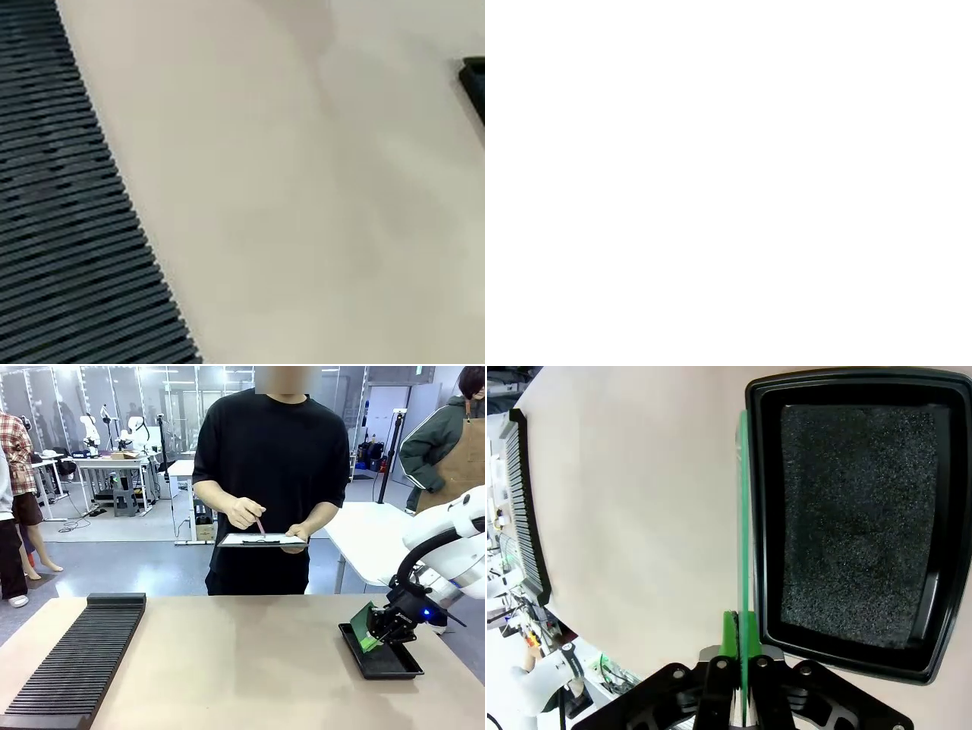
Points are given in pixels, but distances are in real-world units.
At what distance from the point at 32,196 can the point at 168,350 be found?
0.510ft

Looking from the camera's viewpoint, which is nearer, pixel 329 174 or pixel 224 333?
pixel 224 333

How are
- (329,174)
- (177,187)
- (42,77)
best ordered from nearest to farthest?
(42,77)
(177,187)
(329,174)

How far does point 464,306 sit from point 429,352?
95 millimetres

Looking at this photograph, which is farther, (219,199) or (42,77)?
(219,199)

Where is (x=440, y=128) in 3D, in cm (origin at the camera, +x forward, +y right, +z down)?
(81.9, 26.2, -7.7)

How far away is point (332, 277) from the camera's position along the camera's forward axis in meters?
0.605

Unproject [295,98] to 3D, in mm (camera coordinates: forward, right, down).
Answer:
(696, 57, -93)

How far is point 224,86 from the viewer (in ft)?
2.126

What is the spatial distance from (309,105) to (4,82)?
340 millimetres

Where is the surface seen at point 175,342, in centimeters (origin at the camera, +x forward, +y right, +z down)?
(46.5, -5.3, 11.9)

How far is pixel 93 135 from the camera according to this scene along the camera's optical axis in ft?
1.695

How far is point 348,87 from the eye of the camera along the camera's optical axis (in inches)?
29.65

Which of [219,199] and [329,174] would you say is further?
[329,174]

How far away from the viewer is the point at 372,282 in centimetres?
62.9

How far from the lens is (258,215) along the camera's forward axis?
59.4cm

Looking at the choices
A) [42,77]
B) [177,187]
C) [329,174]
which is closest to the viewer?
[42,77]

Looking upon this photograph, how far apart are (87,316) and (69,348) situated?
0.097 ft

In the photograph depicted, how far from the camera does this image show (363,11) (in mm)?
849

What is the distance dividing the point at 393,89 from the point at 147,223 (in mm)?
414

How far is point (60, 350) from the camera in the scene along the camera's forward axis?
0.419 metres

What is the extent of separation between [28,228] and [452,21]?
0.781 metres

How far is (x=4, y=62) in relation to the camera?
501 mm
